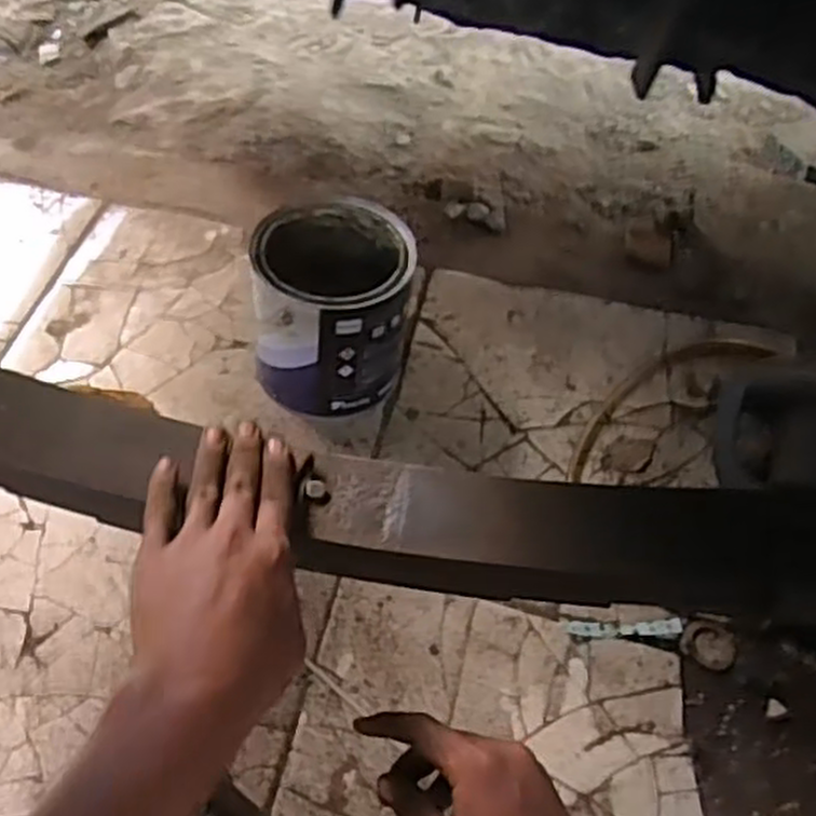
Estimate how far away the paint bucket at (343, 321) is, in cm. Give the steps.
Endpoints: (332, 199), (332, 417)
True size: about 21.4 cm
Apparent size = 417 - 199 = 218 px
Focal length: about 860 px
Distance from the camera = focal length * true size / apparent size = 860 * 21.4 / 218 = 84.4 cm
